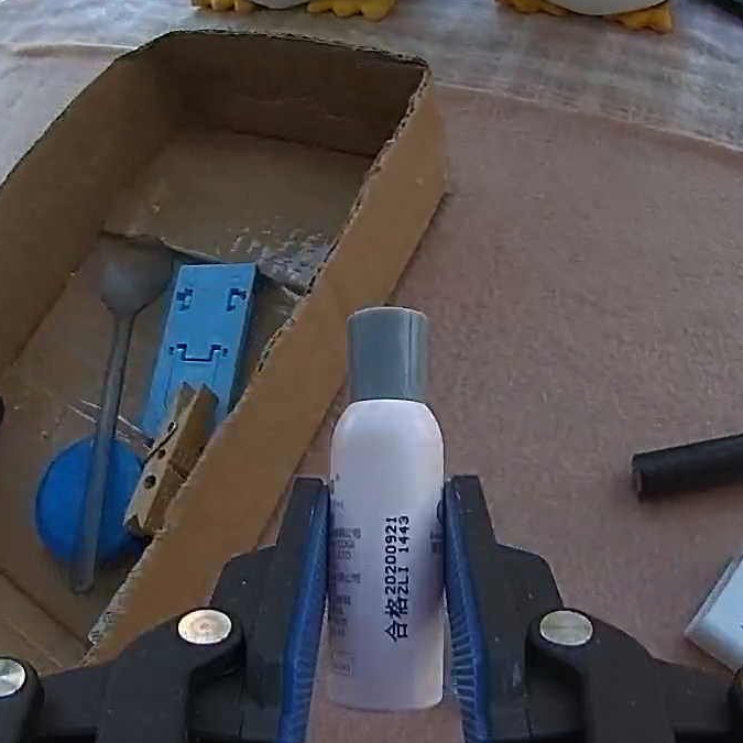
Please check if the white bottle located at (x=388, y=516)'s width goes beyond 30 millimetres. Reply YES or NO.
NO
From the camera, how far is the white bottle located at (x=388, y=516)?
Approx. 10.6 centimetres
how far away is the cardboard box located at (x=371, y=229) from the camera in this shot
Approx. 23.1 centimetres
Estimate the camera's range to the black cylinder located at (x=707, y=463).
Approx. 20.4 centimetres
